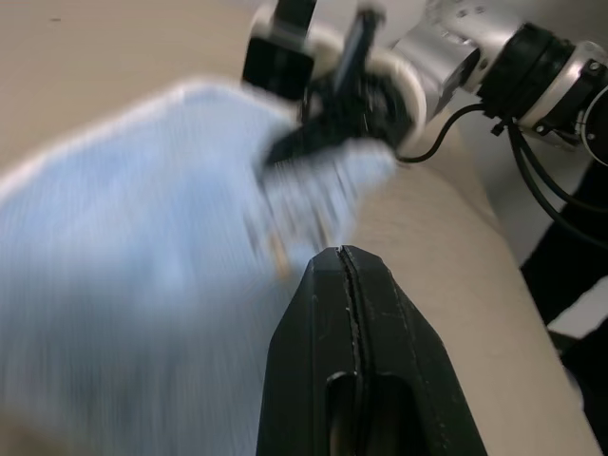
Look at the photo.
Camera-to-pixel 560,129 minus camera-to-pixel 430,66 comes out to 0.036 m.
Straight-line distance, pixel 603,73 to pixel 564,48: 0.030 m.
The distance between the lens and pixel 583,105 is 0.256 m.
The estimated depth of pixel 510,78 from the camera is 0.262 m.
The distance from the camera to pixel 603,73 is 0.248 m.
